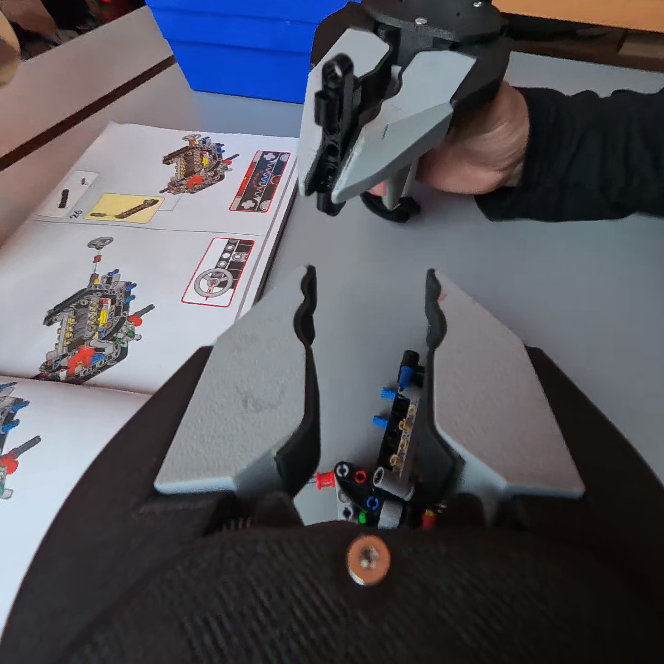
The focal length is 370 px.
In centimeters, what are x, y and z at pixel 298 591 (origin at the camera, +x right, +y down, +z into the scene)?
(-0.4, 3.3, 5.0)

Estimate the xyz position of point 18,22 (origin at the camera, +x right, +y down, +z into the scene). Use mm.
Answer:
(-1643, -1660, 2032)

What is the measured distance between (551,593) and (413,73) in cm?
17.3

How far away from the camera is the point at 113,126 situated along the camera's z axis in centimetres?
35.8

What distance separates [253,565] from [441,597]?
25 millimetres

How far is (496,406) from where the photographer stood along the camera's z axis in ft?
0.245

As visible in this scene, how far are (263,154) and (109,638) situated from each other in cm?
34.1

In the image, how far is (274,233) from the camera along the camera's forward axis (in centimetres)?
27.1

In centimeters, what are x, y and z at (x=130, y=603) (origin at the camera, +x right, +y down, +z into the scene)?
(-2.4, 3.3, 5.2)

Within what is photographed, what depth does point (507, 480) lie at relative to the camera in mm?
62

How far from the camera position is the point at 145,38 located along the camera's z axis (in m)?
0.495

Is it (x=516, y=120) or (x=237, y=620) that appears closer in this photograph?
(x=237, y=620)

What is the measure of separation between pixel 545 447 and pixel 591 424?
0.041ft

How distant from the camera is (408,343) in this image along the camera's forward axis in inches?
8.60

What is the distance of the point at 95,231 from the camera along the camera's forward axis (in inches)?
11.30

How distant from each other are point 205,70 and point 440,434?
0.450m

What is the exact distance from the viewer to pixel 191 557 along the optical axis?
0.181 ft

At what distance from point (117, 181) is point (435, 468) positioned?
35.1 centimetres

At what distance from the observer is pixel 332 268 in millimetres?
255
